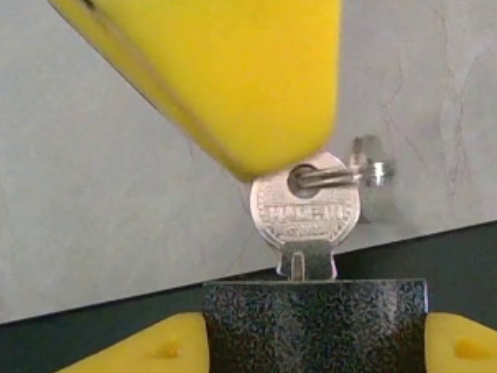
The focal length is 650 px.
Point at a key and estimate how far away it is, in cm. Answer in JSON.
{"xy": [303, 221], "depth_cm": 9.7}
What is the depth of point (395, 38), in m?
0.346
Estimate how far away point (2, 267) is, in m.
0.309
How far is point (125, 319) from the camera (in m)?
0.117
